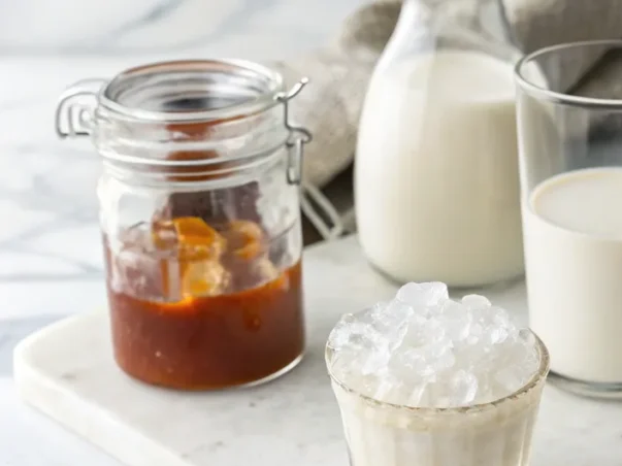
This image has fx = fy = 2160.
3D dist the spot at pixel x=415, y=72 to the tall drinking glass at pixel x=611, y=206 ... 4.8 inches
3D dist the spot at pixel x=486, y=63 to the spot at pixel x=313, y=451 ... 7.9 inches
depth of the tall drinking glass ... 34.5 inches
distance from camera to the spot at pixel x=486, y=63 ... 37.2 inches
depth at the spot at pixel x=324, y=421 ... 34.6 inches
the spot at pixel x=313, y=451 depth from viewpoint ... 33.7 inches
